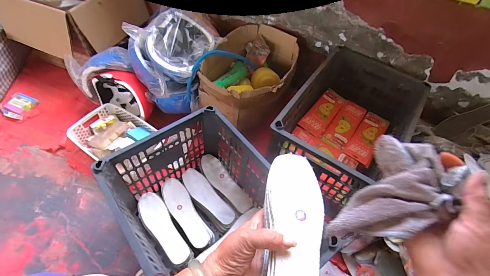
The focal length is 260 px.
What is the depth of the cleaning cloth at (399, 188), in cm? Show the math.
Opposite edges: (340, 210), (458, 210)
Real size: about 13.1 cm
Size in pixels = 458 - 340 = 118 px
Distance = focal length * real size / size in pixels = 260 * 13.1 / 118 = 28.9 cm
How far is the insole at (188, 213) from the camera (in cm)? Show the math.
Opposite edges: (165, 180), (206, 246)
Real size: about 23.2 cm
Size in pixels = sqrt((206 - 165)^2 + (246 - 180)^2) = 78 px
Distance = focal length * real size / size in pixels = 260 * 23.2 / 78 = 77.3 cm
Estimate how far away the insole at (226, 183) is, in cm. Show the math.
Opposite edges: (202, 157), (247, 210)
Real size: about 22.7 cm
Size in pixels = sqrt((247 - 202)^2 + (210 - 157)^2) = 70 px
Distance = focal length * real size / size in pixels = 260 * 22.7 / 70 = 84.3 cm
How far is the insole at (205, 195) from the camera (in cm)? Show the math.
Opposite edges: (184, 172), (231, 225)
Real size: about 22.2 cm
Size in pixels = sqrt((231 - 184)^2 + (225 - 172)^2) = 71 px
Distance = focal length * real size / size in pixels = 260 * 22.2 / 71 = 81.3 cm
